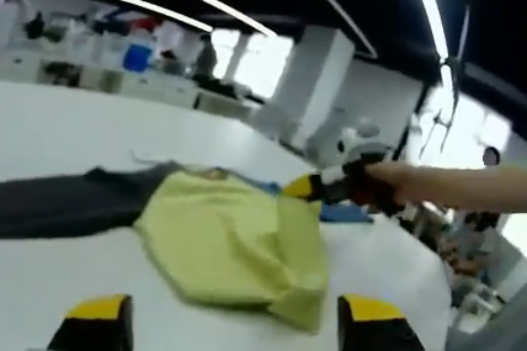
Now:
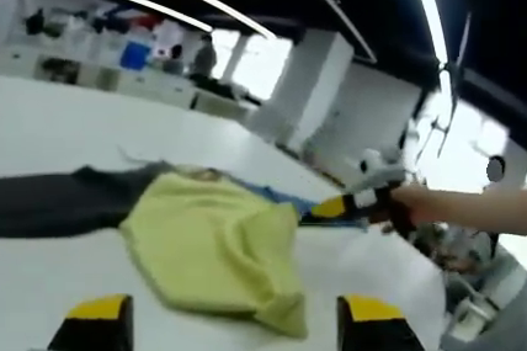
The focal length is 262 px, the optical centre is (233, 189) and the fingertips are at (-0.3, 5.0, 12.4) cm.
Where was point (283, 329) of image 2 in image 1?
[297, 321]
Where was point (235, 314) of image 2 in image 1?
[251, 306]
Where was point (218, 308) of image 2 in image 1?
[234, 301]
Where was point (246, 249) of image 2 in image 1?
[259, 244]
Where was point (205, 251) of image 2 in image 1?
[217, 247]
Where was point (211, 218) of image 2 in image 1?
[221, 215]
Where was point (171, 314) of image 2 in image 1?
[190, 309]
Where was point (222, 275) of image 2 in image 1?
[235, 269]
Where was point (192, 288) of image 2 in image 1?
[207, 283]
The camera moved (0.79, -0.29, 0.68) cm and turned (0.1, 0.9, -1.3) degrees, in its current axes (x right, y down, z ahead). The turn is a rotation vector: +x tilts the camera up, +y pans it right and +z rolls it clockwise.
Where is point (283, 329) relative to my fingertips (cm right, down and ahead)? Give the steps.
In image 1: (297, 321)
Lens distortion: too large to triangulate
Estimated depth: about 22.8 cm
Right of the camera: about 5.0 cm
Down from the camera: about 13.8 cm
From the fingertips = (right, down, depth) - fingertips = (5.0, 13.8, 22.8) - (-0.3, 5.0, 12.4) = (5.3, 8.8, 10.4) cm
Would the fingertips close on that exact spot? no
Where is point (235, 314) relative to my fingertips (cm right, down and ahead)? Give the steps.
In image 1: (251, 306)
Lens distortion: small
Without the rotation = (251, 306) rotated by (-0.1, -0.9, 1.3) degrees = (244, 307)
Parallax in x = 244 - 235 = 9 px, too small to triangulate
Estimated depth: about 23.8 cm
Right of the camera: about 0.2 cm
Down from the camera: about 12.3 cm
From the fingertips = (right, down, depth) - fingertips = (0.2, 12.3, 23.8) - (-0.3, 5.0, 12.4) = (0.5, 7.3, 11.4) cm
Would the fingertips close on that exact spot? no
